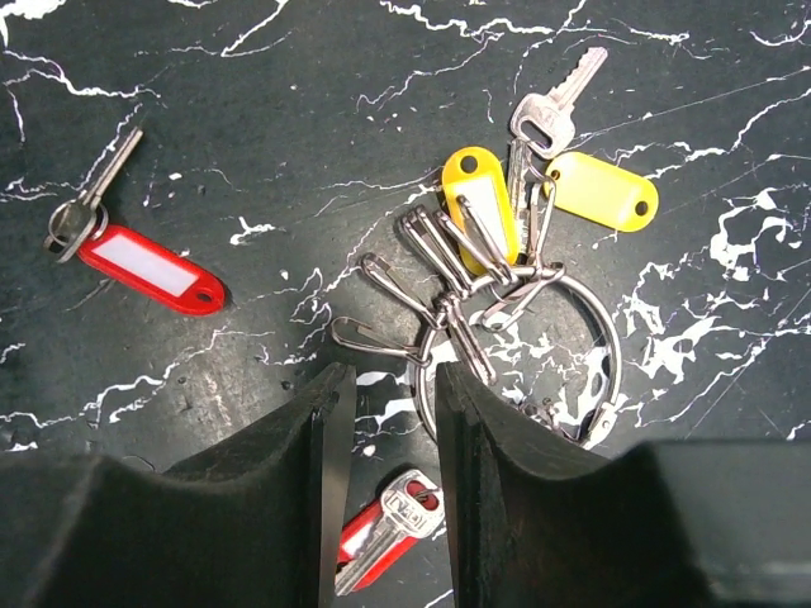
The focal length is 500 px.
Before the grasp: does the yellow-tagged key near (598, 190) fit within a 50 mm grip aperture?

yep

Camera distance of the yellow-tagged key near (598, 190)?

It's 197 mm away.

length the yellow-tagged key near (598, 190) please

My estimate is 48 mm.

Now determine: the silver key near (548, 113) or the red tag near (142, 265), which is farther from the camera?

The farther one is the silver key.

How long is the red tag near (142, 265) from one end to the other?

Best guess, 45 mm.

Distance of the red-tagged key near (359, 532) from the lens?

Depth: 183 mm.

